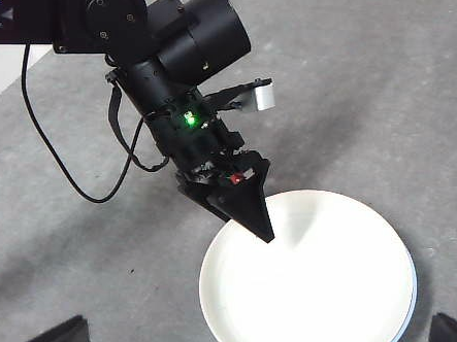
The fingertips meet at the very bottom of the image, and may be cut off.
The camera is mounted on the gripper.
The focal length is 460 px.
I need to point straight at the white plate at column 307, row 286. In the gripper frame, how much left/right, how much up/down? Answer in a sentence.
It's 1.9 in right and 6.4 in down.
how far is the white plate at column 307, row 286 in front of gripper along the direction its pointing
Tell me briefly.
12.1 in from the fingertips.
